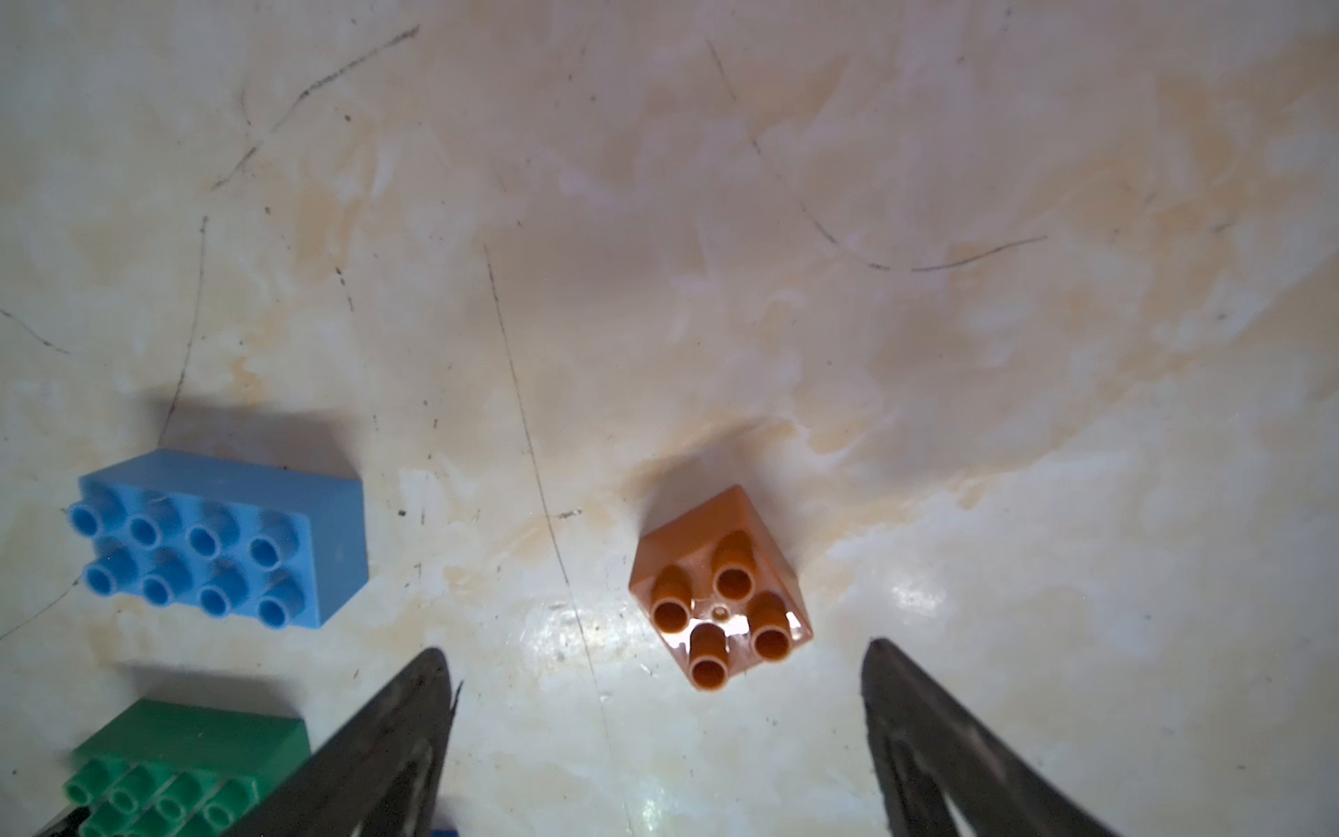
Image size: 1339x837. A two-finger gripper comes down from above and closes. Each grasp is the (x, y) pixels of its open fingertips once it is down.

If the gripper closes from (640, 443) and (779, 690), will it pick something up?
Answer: Yes

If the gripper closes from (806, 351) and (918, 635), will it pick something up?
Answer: No

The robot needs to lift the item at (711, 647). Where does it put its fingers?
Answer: [[632, 621], [817, 523]]

